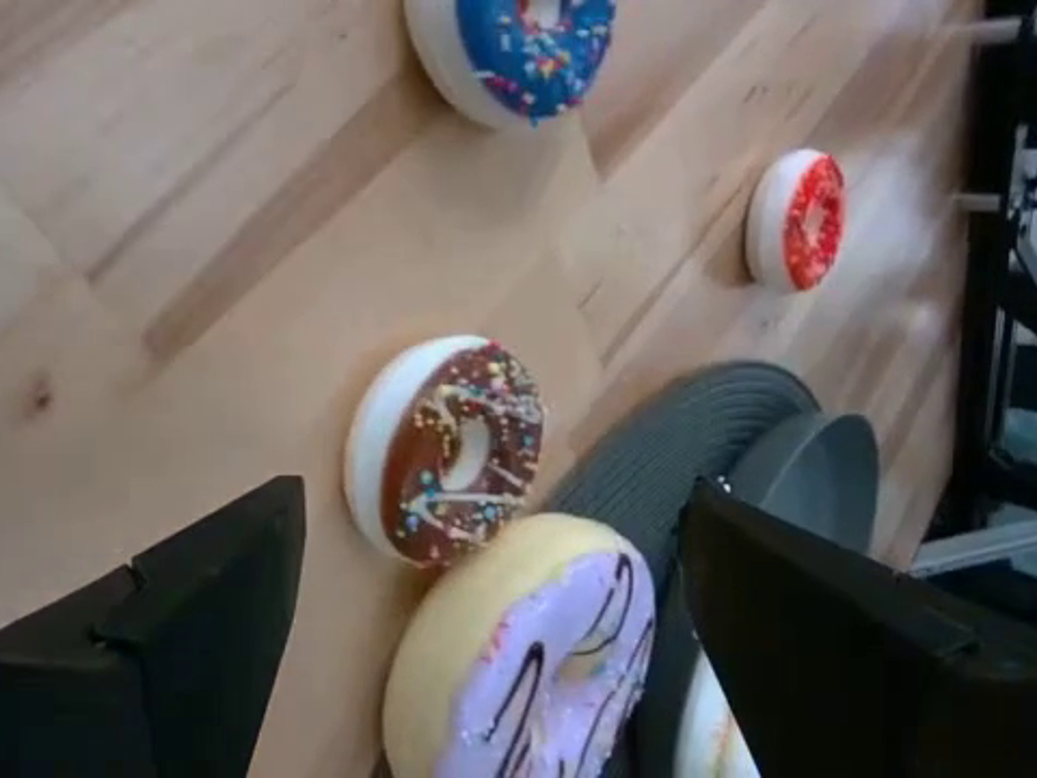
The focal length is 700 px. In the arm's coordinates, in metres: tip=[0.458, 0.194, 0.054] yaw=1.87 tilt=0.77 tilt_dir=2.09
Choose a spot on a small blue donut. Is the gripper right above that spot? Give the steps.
Small blue donut: pixel (536, 61)
Where the gripper would land: (387, 477)
Error right in the picture ~ 0.026 m
Error up in the picture ~ 0.075 m
Picture right, in the arm's axes = (cos(yaw), sin(yaw)) = (cos(1.87), sin(1.87)) = (-0.295, 0.956)
Picture up, in the arm's axes = (-sin(yaw), cos(yaw)) = (-0.956, -0.295)
Move = error right * picture right + error up * picture up = 0.026 * (-0.295, 0.956) + 0.075 * (-0.956, -0.295) = (-0.079, 0.003) m
Goal = tip + move = (0.458, 0.194) + (-0.079, 0.003) = (0.379, 0.197) m
Length of the move = sqrt((-0.079)**2 + 0.003**2) = 0.079 m
Lined up (within 0.02 m)? 0.079 >= 0.02, so no
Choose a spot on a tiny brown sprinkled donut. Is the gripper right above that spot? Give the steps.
Tiny brown sprinkled donut: pixel (446, 433)
Where the gripper would land: (387, 477)
Error right in the picture ~ 0.013 m
Error up in the picture ~ 0.007 m
Picture right, in the arm's axes = (cos(yaw), sin(yaw)) = (cos(1.87), sin(1.87)) = (-0.295, 0.956)
Picture up, in the arm's axes = (-sin(yaw), cos(yaw)) = (-0.956, -0.295)
Move = error right * picture right + error up * picture up = 0.013 * (-0.295, 0.956) + 0.007 * (-0.956, -0.295) = (-0.011, 0.010) m
Goal = tip + move = (0.458, 0.194) + (-0.011, 0.010) = (0.447, 0.204) m
Length of the move = sqrt((-0.011)**2 + 0.010**2) = 0.015 m
Lined up (within 0.02 m)? 0.015 < 0.02, so yes
